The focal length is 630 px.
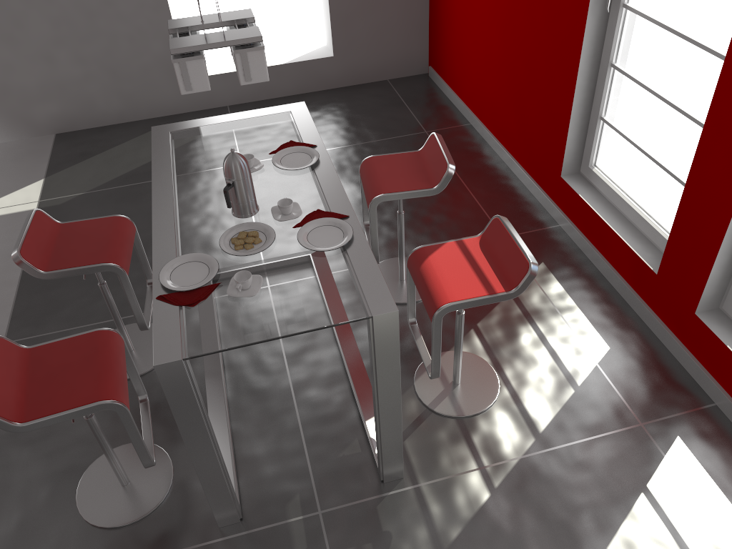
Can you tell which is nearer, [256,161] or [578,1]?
[256,161]

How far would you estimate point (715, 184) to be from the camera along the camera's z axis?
8.81ft

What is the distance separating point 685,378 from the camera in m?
3.07

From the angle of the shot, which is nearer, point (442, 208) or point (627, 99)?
point (627, 99)

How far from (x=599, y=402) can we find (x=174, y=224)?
209 cm

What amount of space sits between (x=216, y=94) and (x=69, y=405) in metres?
4.00

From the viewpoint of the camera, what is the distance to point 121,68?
528cm

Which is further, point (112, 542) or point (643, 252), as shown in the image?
point (643, 252)

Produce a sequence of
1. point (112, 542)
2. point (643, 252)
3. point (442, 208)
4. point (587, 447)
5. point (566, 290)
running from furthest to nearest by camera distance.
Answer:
point (442, 208) → point (566, 290) → point (643, 252) → point (587, 447) → point (112, 542)

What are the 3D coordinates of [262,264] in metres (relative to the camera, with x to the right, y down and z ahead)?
(-0.38, -0.04, 2.33)

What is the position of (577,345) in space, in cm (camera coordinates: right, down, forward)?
(110, 37, 328)

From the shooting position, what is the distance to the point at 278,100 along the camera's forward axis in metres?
5.74

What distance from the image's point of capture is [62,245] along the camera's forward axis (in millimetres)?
2936

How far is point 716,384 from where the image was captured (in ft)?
9.59

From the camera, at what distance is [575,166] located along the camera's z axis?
394cm

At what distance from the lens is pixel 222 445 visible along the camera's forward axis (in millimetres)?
2885

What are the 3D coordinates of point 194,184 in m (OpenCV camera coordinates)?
(-0.75, -0.39, 2.78)

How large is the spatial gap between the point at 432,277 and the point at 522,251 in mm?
379

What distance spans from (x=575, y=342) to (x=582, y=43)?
1.60 metres

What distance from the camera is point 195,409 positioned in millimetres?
2147

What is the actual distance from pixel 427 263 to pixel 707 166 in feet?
4.15

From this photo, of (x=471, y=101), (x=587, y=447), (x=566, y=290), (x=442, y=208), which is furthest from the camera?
(x=471, y=101)

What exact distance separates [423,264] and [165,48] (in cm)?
370
